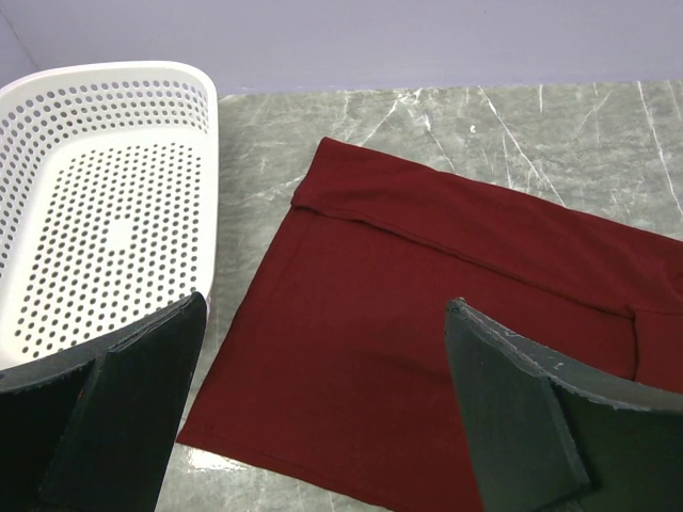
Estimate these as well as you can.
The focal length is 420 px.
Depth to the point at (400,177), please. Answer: roughly 48.9 centimeters
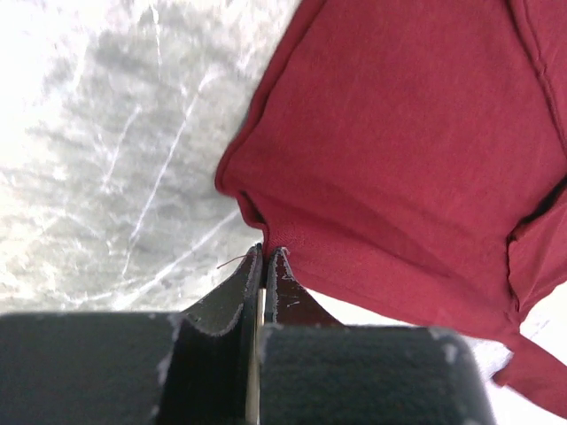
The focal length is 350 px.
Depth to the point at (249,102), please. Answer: roughly 17.4 centimeters
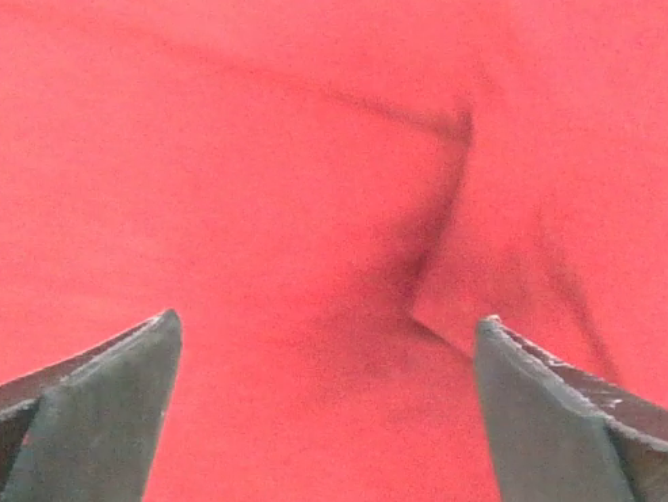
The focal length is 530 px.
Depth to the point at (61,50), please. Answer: roughly 26.2 centimeters
